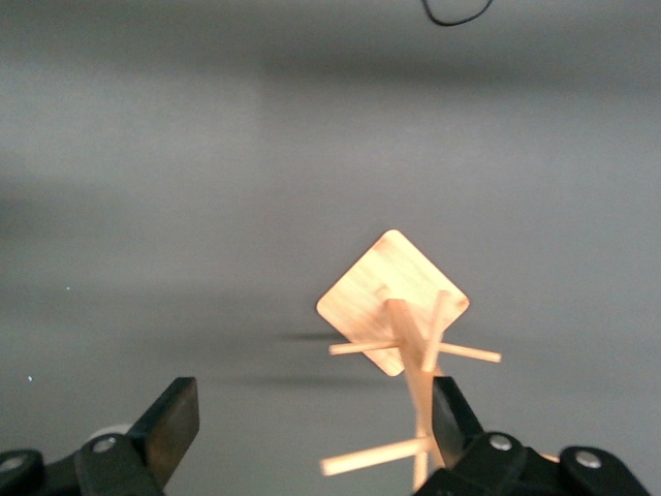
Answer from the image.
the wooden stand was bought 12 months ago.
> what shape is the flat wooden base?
a square with rounded corners
> What's the range from the camera to the peg rack at [398, 310]?
Approximately 0.523 metres
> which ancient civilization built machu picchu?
machu picchu was built by the inca.
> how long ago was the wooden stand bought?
it was bought 12 months ago.
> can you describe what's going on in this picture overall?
a light wooden stand with a flat base and several pegs sits on a plain grey surface. two black gripper fingers reach in from the bottom corners, and the right one overlaps part of the stand. a bit of dark cable shows at the top edge.
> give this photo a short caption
wooden peg stand between gripper fingers
